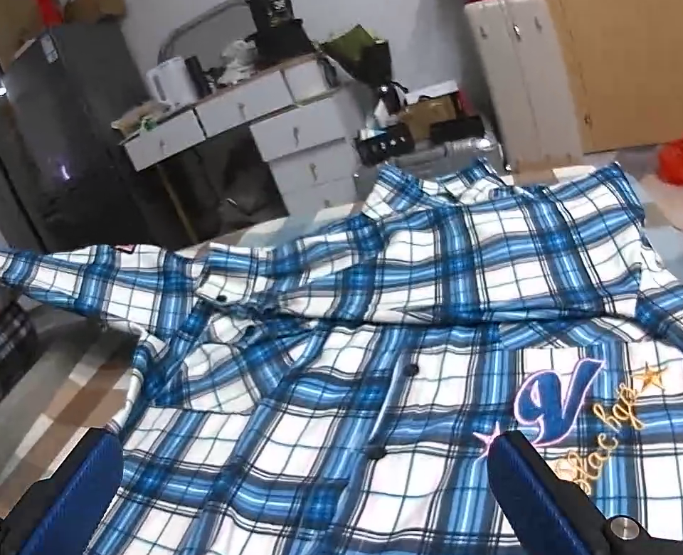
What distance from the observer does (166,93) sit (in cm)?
141.4

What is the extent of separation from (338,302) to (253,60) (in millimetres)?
1369

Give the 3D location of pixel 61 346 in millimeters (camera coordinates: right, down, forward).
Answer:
(-338, 80, 452)

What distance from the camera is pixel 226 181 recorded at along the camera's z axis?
5.823 feet

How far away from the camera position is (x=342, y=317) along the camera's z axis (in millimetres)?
351

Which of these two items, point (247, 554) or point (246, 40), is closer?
point (247, 554)

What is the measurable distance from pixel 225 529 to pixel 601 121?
1.844 meters

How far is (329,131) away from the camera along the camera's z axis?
1404 millimetres

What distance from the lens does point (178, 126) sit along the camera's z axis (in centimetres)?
146.1

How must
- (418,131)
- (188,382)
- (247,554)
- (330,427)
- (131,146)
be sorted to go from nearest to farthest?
(247,554)
(330,427)
(188,382)
(418,131)
(131,146)

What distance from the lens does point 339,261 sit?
40.3 cm

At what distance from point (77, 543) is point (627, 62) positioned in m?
1.939

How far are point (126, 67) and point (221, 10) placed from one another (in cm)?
52.8

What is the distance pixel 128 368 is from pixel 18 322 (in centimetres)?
16.1

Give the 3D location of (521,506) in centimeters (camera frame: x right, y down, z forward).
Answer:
(4.1, 5.0, 8.2)

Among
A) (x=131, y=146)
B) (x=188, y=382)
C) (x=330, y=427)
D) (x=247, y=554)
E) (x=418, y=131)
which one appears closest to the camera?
(x=247, y=554)

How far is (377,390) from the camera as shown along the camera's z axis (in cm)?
27.8

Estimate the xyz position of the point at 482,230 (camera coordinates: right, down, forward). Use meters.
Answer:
(0.124, -0.042, 0.372)

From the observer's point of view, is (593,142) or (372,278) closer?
(372,278)

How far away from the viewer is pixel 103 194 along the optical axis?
1.649 metres

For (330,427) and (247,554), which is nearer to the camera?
(247,554)

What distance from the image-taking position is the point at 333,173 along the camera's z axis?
1.483 m

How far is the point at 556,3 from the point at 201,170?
163.6cm
